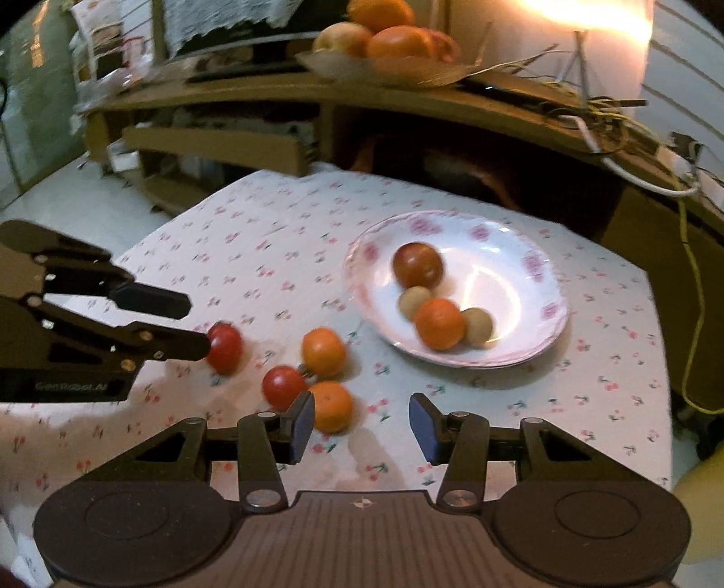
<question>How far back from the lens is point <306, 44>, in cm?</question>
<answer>61.9cm</answer>
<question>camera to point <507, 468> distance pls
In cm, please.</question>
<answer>17.8cm</answer>
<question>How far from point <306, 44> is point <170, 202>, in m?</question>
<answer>0.523m</answer>
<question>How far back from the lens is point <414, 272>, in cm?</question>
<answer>25.1cm</answer>
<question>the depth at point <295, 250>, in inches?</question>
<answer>12.7in</answer>
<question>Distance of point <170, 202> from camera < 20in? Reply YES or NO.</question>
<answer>NO</answer>
